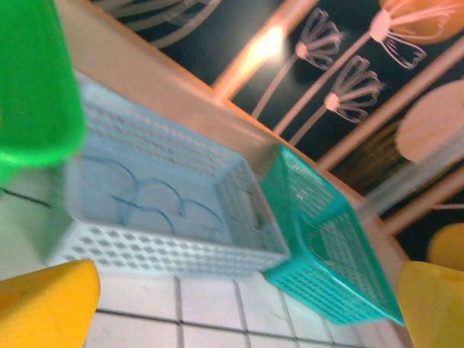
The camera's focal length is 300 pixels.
Could you tell me how far to the left or right the teal basket @ (333, 273) is from the fingers? [cm] Roughly is fine.
12 cm to the right
I want to know how far the teal basket @ (333, 273) is from the camera. [cm] Roughly is fine.
42 cm
Please estimate how far the bright green perforated plastic basket @ (41, 111) lies ahead of the gripper tips along its pointing axis. [cm] Roughly is fine.
22 cm
